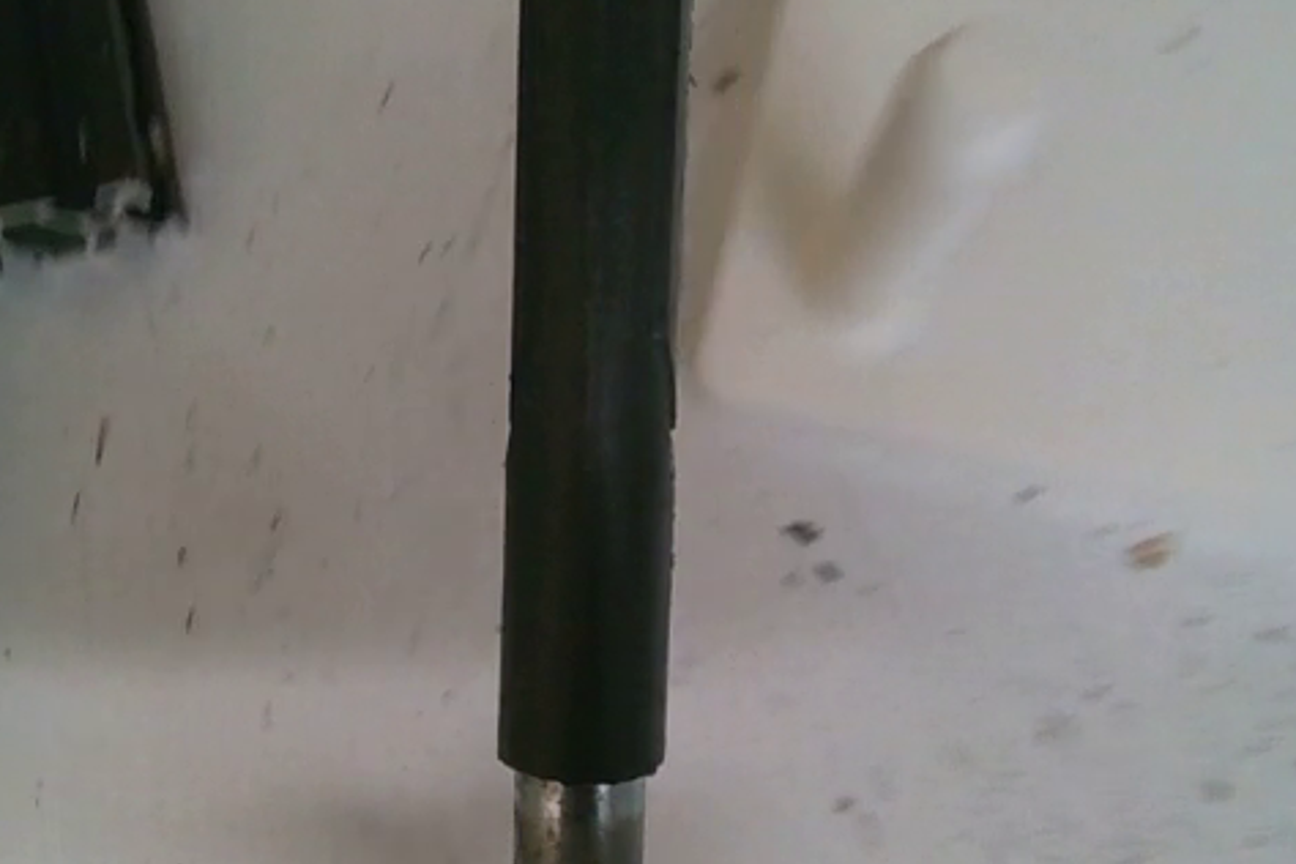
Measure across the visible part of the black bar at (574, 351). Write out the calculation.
Actual size ≈ 1.2 cm
Endpoints: (512, 350), (671, 355)
Size in pixels = √((671 - 512)² + (355 - 350)²) = 159 px
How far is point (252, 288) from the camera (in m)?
0.174
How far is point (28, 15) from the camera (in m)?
0.159
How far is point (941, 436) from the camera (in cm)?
16.6
